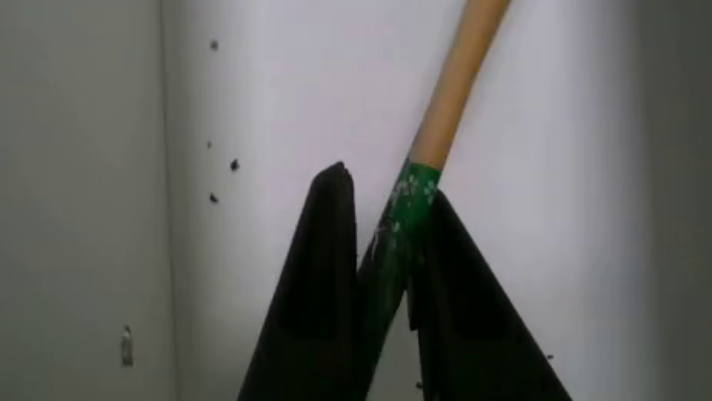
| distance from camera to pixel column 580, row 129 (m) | 0.20 |
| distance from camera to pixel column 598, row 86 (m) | 0.20 |
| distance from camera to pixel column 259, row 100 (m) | 0.19 |
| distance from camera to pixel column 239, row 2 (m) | 0.19 |
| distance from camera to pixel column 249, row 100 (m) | 0.19 |
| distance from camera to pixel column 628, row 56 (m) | 0.20 |
